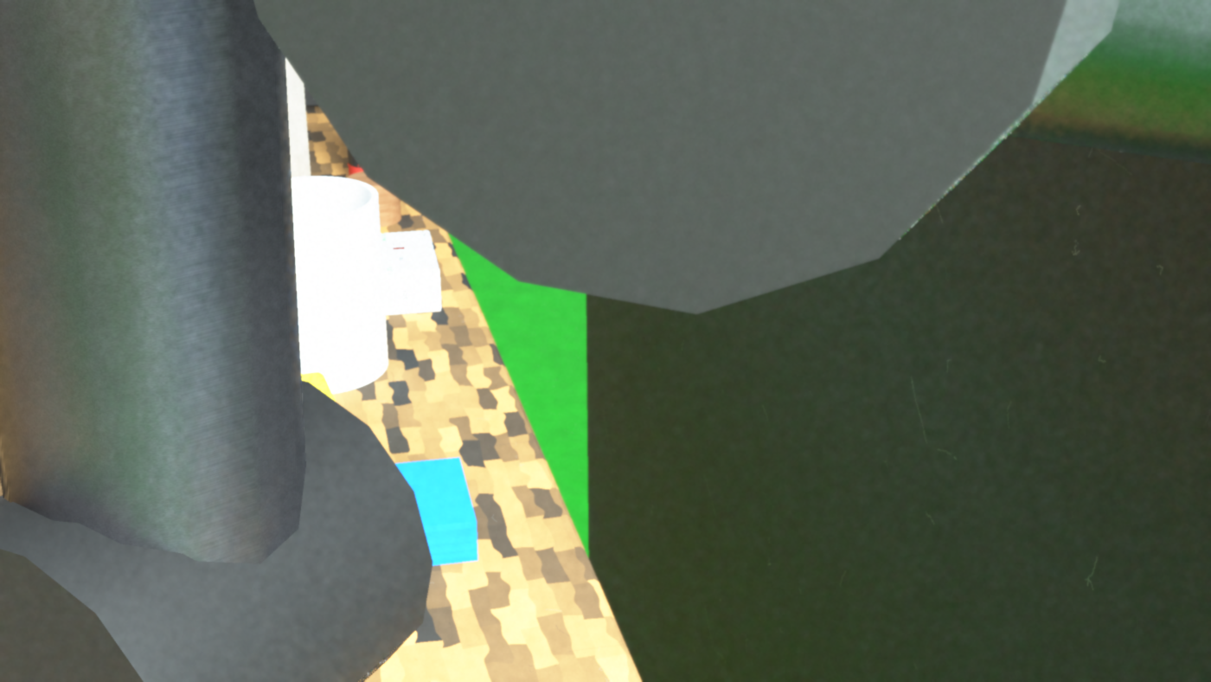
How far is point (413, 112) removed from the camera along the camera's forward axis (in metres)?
0.203

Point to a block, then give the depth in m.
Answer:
(444,509), 0.763 m

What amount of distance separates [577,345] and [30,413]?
9.055ft

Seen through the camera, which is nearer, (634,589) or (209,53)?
(209,53)

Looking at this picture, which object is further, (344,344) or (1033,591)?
(344,344)

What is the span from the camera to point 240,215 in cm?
41.4

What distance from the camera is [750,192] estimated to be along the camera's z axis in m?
0.186

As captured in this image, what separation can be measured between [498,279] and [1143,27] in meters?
3.323

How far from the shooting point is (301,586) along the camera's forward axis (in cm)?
46.2

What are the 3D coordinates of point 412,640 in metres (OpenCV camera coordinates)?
(-0.082, 0.126, 0.703)

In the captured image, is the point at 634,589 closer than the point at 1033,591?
No

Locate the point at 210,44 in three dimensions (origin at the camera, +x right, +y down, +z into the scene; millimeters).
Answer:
(-93, -70, 392)

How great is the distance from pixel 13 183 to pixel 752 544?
96.2 cm

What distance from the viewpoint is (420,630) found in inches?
27.92

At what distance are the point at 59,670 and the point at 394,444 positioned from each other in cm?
44.4

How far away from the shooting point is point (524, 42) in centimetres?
19.2

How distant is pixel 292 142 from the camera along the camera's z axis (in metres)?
1.126

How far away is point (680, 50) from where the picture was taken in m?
0.183
